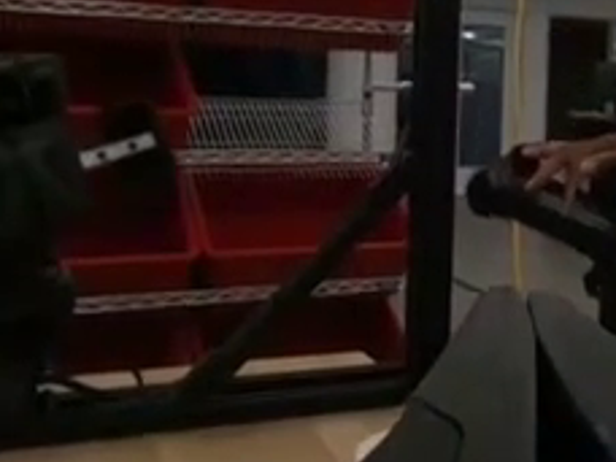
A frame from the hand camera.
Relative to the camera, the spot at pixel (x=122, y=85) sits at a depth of two hundred twelve centimetres.
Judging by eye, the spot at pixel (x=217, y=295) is two hundred nine centimetres from the camera.
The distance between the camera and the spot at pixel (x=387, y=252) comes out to two hundred nineteen centimetres.
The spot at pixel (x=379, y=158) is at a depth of two hundred thirty-two centimetres.
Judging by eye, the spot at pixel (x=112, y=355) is two hundred ten centimetres from the camera.
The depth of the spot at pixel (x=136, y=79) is two hundred twelve centimetres.
